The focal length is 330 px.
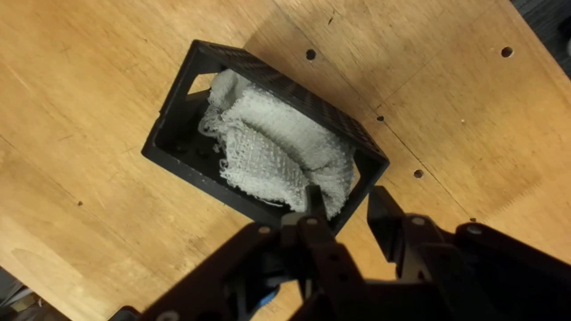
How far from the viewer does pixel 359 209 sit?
351mm

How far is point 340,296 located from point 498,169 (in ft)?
1.040

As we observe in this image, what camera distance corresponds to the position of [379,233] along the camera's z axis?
154 mm

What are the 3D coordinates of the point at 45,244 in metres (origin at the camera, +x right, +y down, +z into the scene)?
(-0.292, 0.099, 0.396)

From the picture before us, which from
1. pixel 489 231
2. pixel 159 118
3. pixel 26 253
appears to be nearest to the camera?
pixel 489 231

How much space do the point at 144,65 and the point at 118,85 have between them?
3.6cm

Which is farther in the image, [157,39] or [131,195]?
[131,195]

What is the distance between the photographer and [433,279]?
0.089 meters

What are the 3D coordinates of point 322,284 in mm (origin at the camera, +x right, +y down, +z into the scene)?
(9, 32, 86)

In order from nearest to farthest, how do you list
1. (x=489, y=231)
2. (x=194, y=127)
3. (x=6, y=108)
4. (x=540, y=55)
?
1. (x=489, y=231)
2. (x=194, y=127)
3. (x=540, y=55)
4. (x=6, y=108)

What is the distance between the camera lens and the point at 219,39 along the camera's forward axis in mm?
311

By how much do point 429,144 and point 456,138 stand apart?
0.025 m

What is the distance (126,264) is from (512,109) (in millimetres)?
450

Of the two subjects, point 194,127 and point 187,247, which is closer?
point 194,127

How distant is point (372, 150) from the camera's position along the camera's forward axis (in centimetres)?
19.5

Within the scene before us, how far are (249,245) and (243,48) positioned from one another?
0.805 feet

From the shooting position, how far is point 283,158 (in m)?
0.212

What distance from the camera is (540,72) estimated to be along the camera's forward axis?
11.64 inches

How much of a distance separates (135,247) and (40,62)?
221 mm

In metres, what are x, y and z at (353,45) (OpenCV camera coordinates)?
(0.062, -0.109, 0.302)

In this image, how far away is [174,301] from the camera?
85 millimetres

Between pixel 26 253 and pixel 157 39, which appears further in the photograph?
pixel 26 253

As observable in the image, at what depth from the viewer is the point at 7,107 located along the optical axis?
0.348 metres
